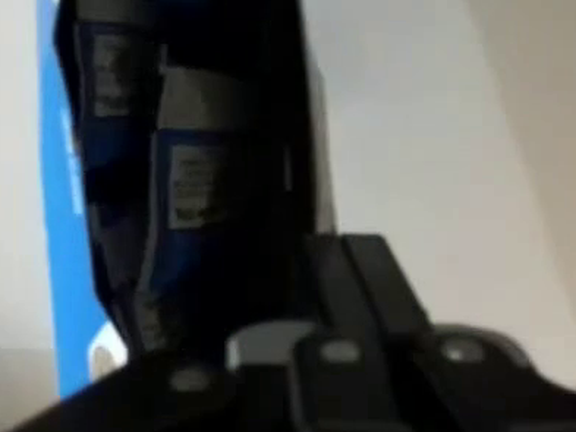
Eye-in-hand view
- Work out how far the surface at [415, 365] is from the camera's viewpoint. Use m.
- 0.130 m
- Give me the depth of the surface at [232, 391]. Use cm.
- 12.3 cm
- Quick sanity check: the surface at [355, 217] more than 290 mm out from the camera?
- yes
